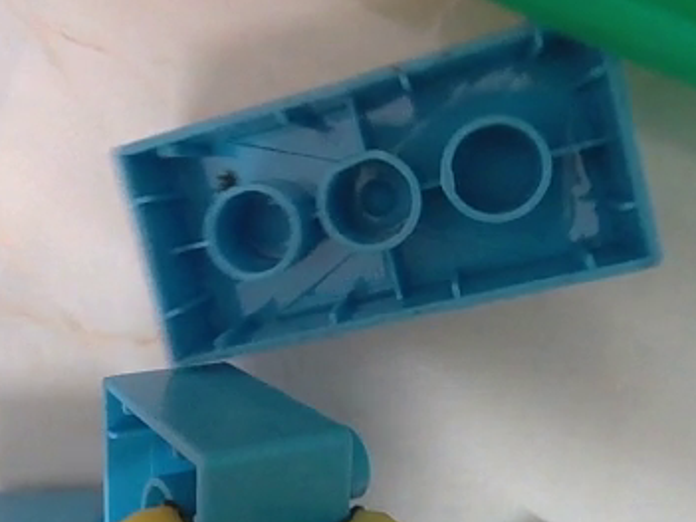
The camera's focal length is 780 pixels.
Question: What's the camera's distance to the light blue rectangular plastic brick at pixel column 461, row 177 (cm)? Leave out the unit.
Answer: 9.8

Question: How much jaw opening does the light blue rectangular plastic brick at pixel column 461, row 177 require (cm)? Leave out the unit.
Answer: 3.0

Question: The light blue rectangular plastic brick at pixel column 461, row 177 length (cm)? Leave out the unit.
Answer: 6.2

